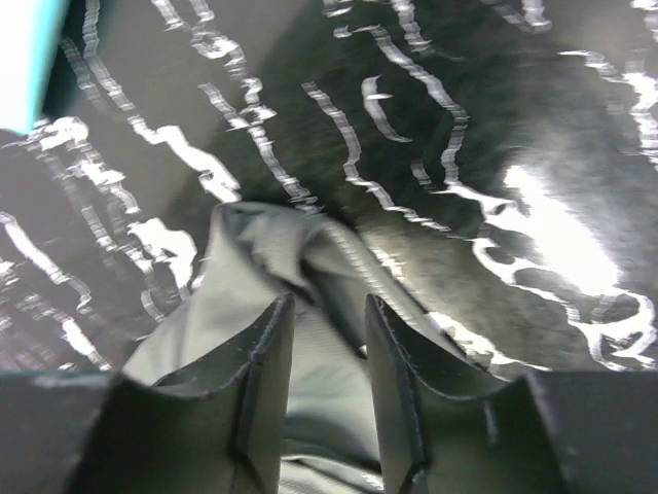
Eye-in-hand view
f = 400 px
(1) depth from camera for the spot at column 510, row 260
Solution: 16.3 cm.
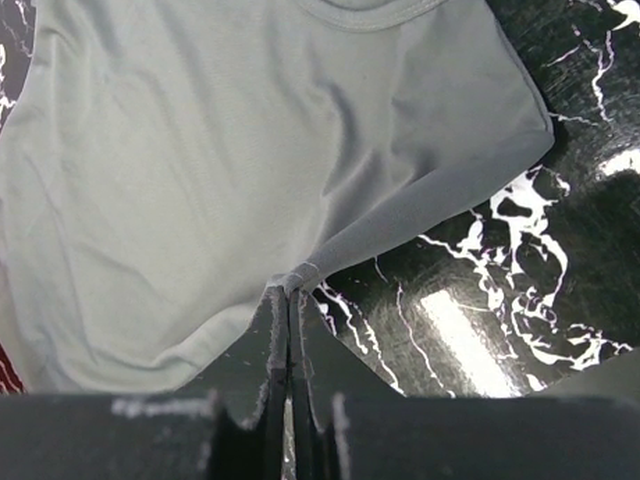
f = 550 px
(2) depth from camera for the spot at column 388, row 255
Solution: 33.6 cm.
